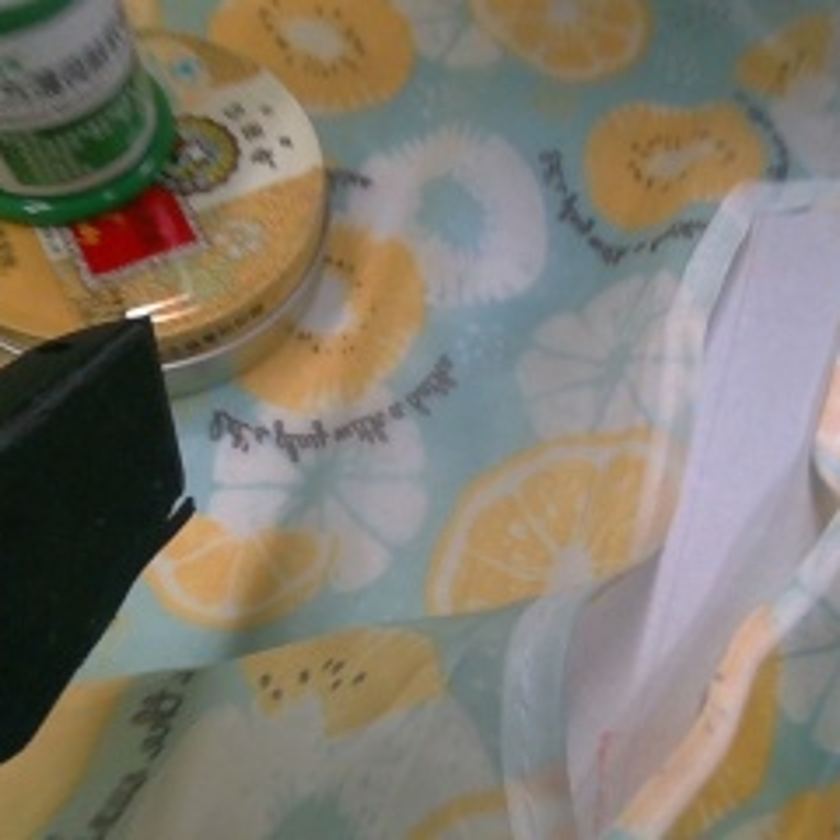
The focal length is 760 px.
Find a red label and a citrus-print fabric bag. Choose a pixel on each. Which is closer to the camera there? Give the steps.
Red label: pixel (145, 229), depth ≈ 13.1 cm
Citrus-print fabric bag: pixel (491, 397), depth ≈ 15.4 cm
Compare the depths: 13.1 < 15.4
Closer to the camera: red label
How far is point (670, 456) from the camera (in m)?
0.153
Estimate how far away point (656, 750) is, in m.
0.133
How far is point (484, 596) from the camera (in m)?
0.138
